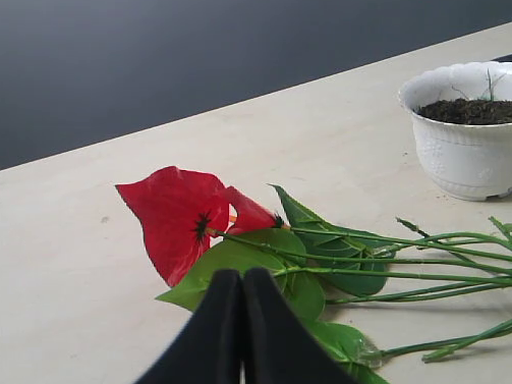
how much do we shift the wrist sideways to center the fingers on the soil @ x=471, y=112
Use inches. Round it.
9 inches to the right.
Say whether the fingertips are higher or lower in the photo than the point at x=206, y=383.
Higher.
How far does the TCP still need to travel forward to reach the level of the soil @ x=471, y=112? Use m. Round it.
0.36 metres.
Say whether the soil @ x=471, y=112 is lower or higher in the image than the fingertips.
Higher.
